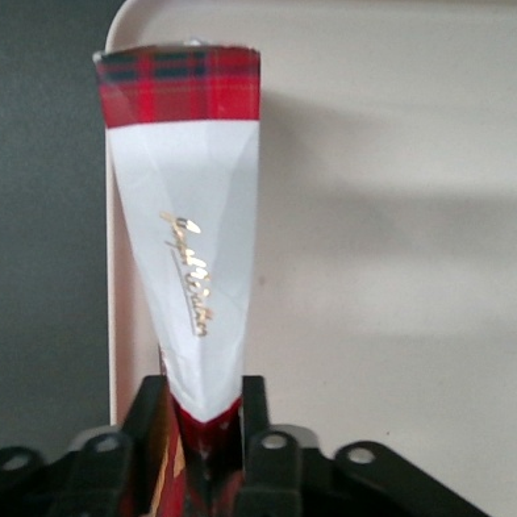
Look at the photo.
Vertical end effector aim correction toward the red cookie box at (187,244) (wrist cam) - up
